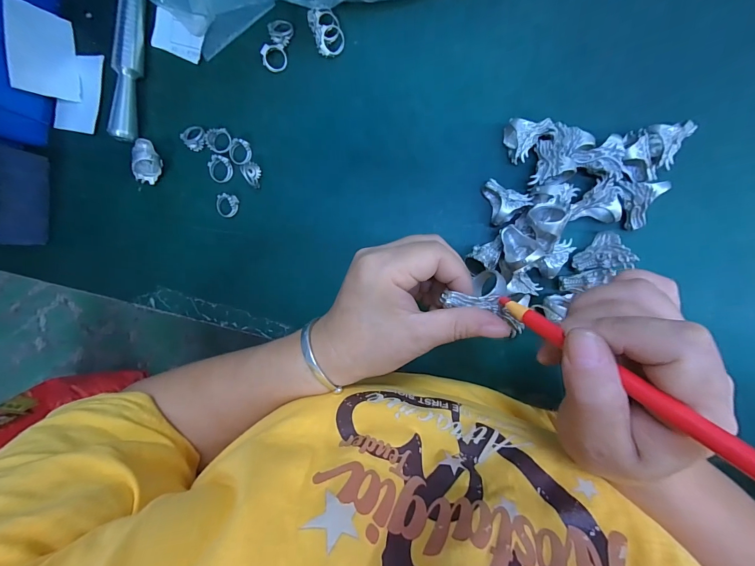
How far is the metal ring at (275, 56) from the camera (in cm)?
29.3
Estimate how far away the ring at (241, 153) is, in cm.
30.2
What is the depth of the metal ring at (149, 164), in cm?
30.7
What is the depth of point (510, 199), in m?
0.255
